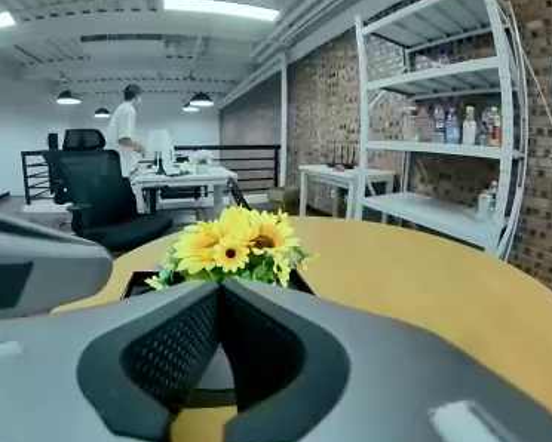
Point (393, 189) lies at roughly 85 inches from the camera.
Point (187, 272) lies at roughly 9 inches from the camera.
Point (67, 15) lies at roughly 53 inches from the camera.
